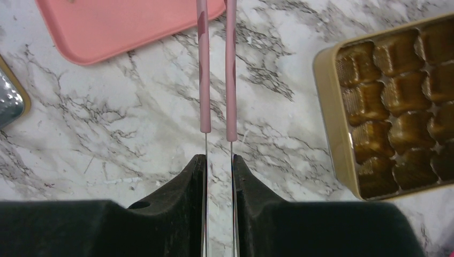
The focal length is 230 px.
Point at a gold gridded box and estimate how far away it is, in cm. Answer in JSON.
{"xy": [383, 72], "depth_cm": 24.0}
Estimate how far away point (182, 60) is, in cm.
28.8
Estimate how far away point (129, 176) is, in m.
0.317
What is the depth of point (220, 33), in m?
0.281
